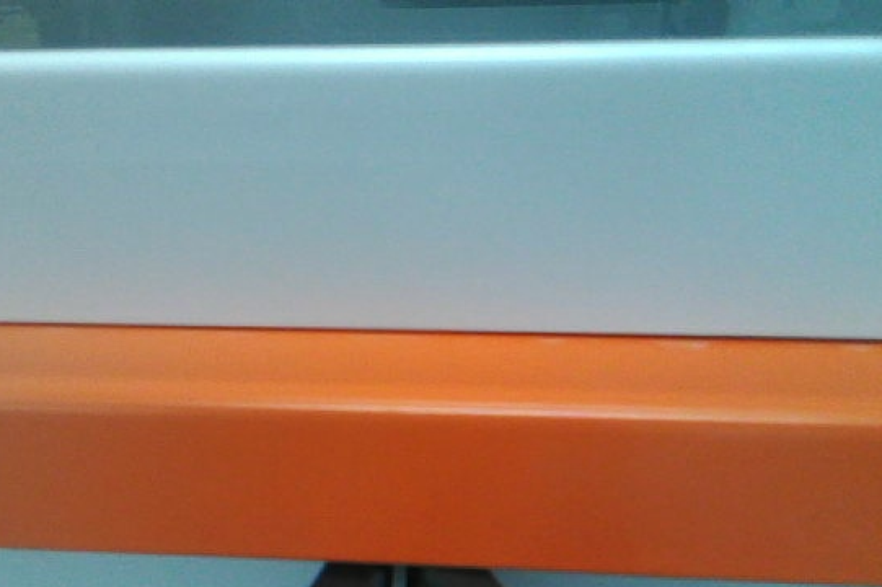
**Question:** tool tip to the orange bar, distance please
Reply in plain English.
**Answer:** The orange bar lies roughly 3.6 centimeters from the fingertips.

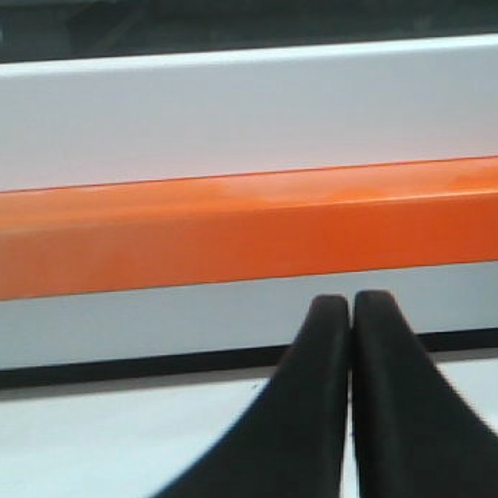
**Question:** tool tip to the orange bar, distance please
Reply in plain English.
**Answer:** The orange bar lies roughly 7.3 centimeters from the fingertips.

